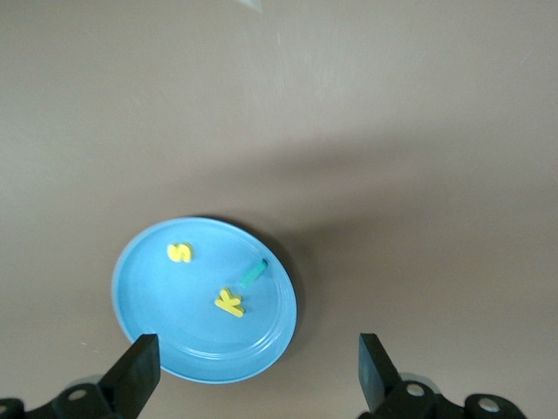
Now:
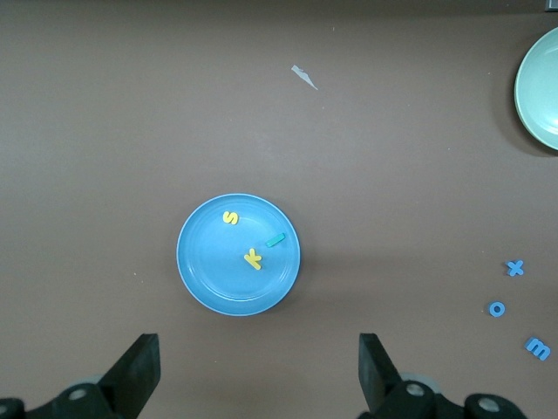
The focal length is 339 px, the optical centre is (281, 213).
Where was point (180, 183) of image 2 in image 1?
[96, 216]
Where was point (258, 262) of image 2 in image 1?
[237, 307]
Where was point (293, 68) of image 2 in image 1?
out of view
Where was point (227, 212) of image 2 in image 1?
[172, 246]
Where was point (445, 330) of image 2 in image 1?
[542, 349]
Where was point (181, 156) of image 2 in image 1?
[83, 176]
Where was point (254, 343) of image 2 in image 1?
[262, 403]
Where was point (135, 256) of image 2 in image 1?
[74, 324]
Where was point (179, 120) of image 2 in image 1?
[58, 120]
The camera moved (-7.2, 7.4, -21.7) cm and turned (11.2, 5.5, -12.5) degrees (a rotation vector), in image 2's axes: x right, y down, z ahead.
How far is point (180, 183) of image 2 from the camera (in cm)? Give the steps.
In image 1: (96, 216)
Lens distortion: small
Corrected for the turn = (96, 216) rotated by (-11.2, -5.5, 12.5) degrees = (46, 238)
Parallax in x = 46 - 180 = -134 px
Pixels from centre = 46 - 281 = -235 px
Depth = (focal length × move right - pixels from centre × move ahead) / parallax = (339 × (-7.2) - (-235) × (-21.7)) / (-134) = (-2440.8 - 5099.5) / (-134) = -7540.3 / (-134) = 56.3 cm
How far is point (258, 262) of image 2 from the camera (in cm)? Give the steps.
In image 1: (237, 307)
Lens distortion: small
Corrected for the turn = (237, 307) rotated by (-11.2, -5.5, 12.5) degrees = (170, 369)
Parallax in y = 369 - 262 = 107 px
Pixels from centre = 369 - 213 = 156 px
Depth = (focal length × move down - pixels from centre × move ahead) / parallax = (339 × 7.4 - 156 × (-21.7)) / 107 = (2508.6 - (-3385.2)) / 107 = 5893.8 / 107 = 55.1 cm
